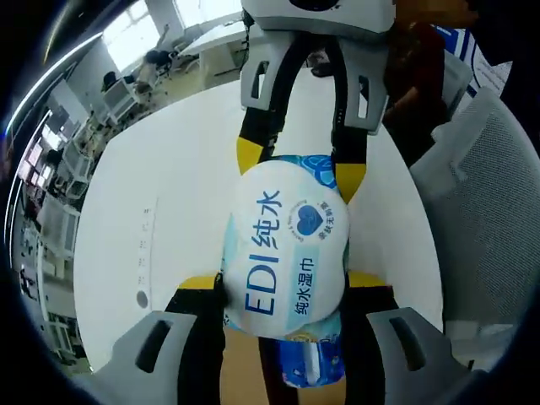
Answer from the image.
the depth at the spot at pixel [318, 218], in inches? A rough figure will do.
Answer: ~4 in
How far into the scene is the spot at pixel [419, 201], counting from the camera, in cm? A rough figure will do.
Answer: ~27 cm
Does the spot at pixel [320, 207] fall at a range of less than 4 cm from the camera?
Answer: no
